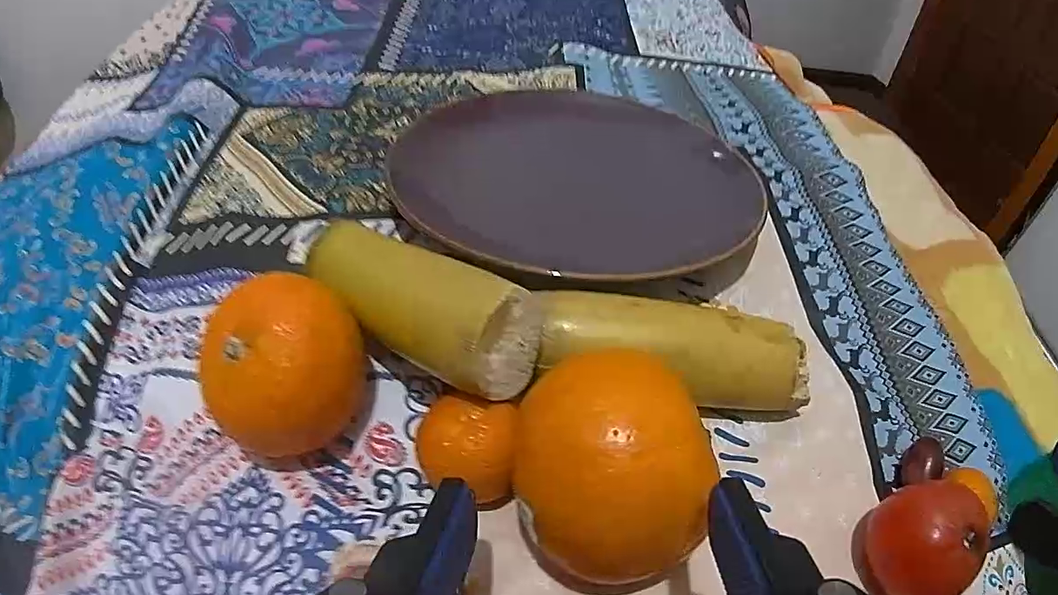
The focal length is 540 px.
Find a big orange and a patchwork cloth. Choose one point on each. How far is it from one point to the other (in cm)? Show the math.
Big orange: at (615, 474), depth ~ 12.4 cm
Patchwork cloth: at (392, 38), depth ~ 36.0 cm
Difference across the image ~ 33.3 cm
Depth difference = 36.0 - 12.4 = 23.6 cm
Distance = sqrt(difference across the image**2 + depth difference**2) = sqrt(33.3**2 + 23.6**2) = 40.8 cm
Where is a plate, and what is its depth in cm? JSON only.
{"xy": [542, 183], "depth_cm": 26.4}
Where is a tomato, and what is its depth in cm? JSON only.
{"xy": [929, 537], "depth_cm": 14.3}
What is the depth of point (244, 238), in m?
0.21
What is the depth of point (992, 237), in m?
1.02
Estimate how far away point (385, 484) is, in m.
0.16
